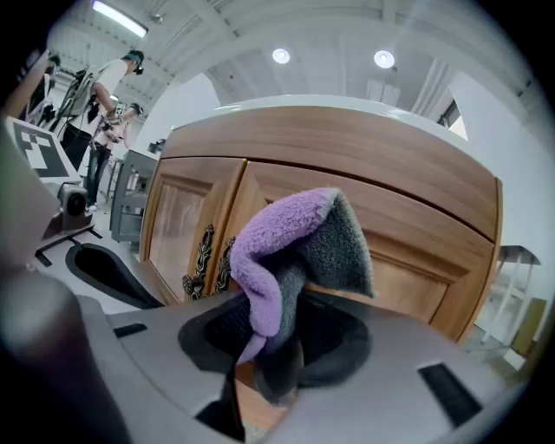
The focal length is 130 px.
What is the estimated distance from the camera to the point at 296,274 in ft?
0.28

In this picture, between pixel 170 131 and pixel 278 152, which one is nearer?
pixel 278 152

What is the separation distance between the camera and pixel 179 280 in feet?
0.56

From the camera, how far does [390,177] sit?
0.08m

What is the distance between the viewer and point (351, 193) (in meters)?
0.09

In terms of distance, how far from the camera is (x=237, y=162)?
130 mm

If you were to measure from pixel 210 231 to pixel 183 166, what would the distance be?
0.446 ft

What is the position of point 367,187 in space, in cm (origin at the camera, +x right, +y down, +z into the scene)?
(6.8, -2.7, 8.4)

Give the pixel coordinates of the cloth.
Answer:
(291, 248)

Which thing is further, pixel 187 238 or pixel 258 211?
pixel 187 238

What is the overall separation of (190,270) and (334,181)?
0.20 meters

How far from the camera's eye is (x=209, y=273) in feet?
0.44

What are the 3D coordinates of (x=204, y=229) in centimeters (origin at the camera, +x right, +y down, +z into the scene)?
(-8.4, 0.6, 14.0)

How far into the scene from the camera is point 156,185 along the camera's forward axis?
0.22 meters

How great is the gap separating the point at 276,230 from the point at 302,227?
0.040ft

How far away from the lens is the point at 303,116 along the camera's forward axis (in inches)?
4.21

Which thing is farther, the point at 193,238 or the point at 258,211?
the point at 193,238

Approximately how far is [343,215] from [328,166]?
55 millimetres
